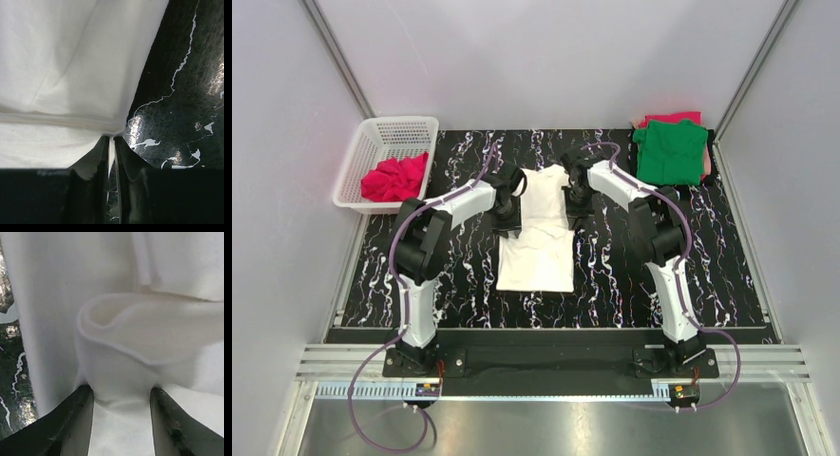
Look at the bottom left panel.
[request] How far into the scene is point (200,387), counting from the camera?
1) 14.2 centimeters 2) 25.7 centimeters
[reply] 1
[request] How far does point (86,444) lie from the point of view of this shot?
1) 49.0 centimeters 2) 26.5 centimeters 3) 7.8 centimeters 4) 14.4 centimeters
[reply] 4
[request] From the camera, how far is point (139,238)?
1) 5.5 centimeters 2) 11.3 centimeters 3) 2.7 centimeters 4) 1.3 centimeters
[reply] 2
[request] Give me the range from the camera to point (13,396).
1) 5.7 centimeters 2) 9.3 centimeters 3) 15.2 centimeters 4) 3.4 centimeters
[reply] 3
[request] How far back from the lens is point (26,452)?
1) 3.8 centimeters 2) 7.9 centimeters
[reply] 2
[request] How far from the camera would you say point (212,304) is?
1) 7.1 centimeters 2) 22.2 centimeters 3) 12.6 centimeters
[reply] 3
